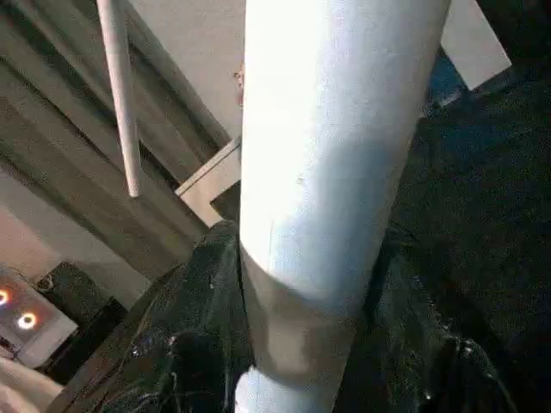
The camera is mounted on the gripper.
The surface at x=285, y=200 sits 3 inches from the camera.
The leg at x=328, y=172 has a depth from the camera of 3 inches.
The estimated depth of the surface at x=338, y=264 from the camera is 3 inches.
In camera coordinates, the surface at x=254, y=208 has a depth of 3 inches.
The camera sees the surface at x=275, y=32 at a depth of 3 inches.
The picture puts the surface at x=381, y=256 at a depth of 4 inches.
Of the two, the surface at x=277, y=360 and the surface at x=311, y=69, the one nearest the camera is the surface at x=311, y=69.
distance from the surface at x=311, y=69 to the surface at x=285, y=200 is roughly 1 inch
